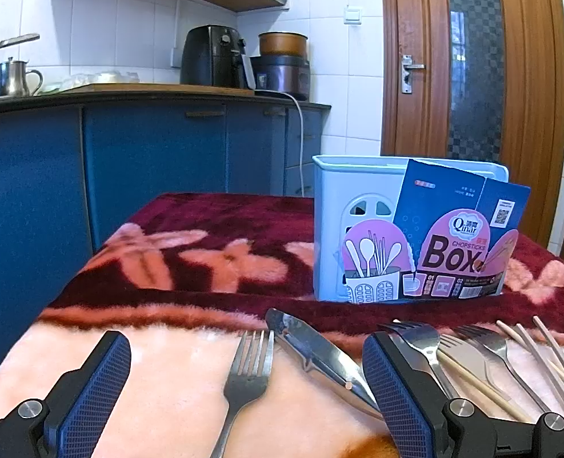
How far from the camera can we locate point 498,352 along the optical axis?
19.3cm

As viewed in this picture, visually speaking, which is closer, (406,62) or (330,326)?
(330,326)

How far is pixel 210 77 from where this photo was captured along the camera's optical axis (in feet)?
3.814

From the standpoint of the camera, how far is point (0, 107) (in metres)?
0.400

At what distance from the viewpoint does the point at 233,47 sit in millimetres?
1181

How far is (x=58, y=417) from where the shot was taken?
0.060 meters

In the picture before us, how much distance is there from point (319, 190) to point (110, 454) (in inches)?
8.80

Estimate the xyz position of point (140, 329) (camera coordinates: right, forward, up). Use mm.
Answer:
(-94, 216, -67)

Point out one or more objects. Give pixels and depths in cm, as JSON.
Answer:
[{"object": "fork", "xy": [226, 428], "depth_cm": 14.8}]

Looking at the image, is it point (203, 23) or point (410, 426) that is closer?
point (410, 426)

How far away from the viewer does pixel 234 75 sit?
1.210 meters

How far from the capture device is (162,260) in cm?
32.6

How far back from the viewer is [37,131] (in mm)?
486

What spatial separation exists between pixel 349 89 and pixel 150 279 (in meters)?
1.476

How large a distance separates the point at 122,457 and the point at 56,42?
1.218m

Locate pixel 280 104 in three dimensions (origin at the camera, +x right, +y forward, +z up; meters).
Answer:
(-0.001, 1.221, 0.448)

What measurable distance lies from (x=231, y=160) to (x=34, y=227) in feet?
2.036

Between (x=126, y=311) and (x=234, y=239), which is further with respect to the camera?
(x=234, y=239)
